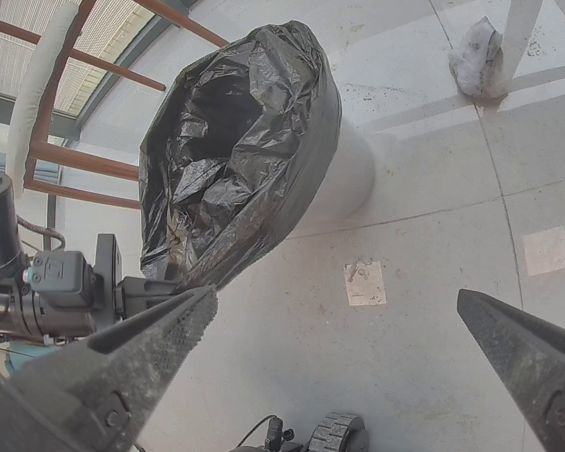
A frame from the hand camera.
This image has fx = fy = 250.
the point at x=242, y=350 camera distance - 61 cm
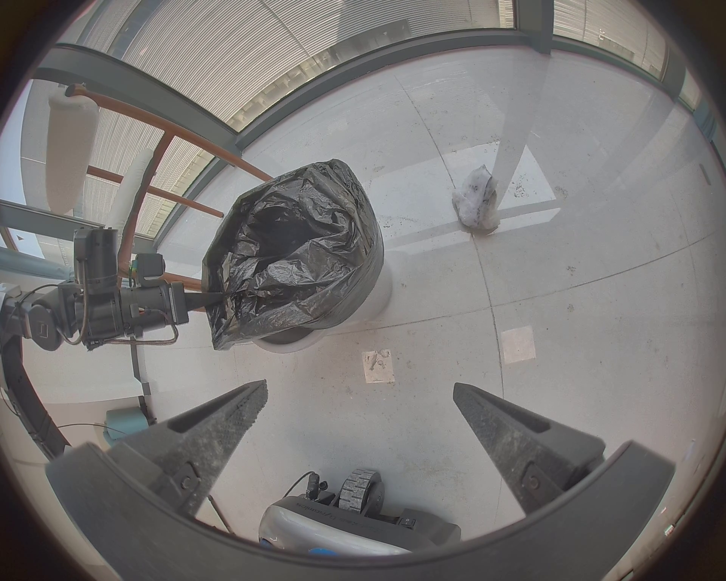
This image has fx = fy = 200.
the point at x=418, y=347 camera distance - 39 cm
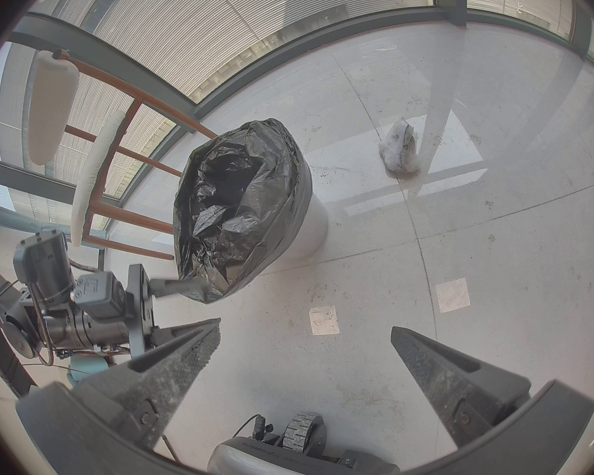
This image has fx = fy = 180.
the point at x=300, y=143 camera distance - 52 cm
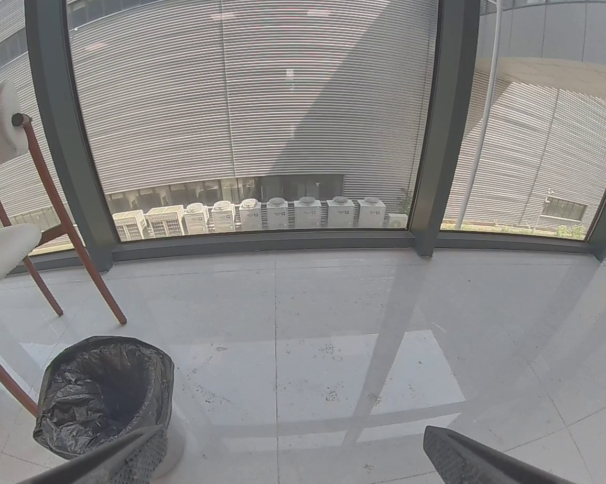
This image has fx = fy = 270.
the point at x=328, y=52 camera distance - 86 cm
